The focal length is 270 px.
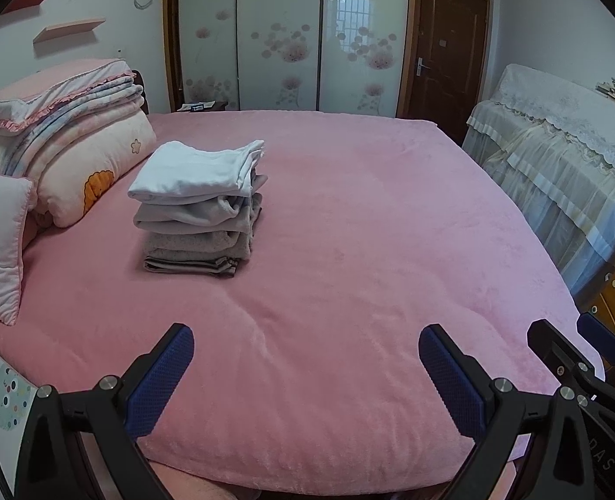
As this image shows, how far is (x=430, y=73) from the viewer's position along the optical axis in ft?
7.208

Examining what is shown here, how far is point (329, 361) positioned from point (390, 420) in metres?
0.155

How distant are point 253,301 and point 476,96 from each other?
125.07 inches

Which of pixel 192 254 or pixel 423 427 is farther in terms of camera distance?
pixel 192 254

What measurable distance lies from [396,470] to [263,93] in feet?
8.546

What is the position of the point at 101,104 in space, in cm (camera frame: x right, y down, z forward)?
(-81.2, -57.6, 71.7)

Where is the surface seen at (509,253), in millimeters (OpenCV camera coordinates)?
(632, 13, 672)

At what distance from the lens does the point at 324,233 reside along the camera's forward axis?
2.379ft

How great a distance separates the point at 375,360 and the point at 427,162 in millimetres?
1029

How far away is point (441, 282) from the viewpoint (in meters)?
0.591

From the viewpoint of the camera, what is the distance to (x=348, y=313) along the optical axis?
53.0 centimetres

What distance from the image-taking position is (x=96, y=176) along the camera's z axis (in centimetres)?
79.0

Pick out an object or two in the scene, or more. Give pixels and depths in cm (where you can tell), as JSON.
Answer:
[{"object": "pink bed", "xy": [370, 260], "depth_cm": 65.1}, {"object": "brown door", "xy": [449, 50], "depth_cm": 196.6}, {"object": "lace-covered cabinet", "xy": [566, 151]}]

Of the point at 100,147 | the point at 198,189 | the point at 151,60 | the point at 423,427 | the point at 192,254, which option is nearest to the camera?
the point at 423,427

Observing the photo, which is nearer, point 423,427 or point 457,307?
point 423,427

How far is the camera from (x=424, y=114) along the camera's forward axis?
2.518 meters

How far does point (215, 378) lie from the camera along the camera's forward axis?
0.415 metres

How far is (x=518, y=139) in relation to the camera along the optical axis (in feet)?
3.771
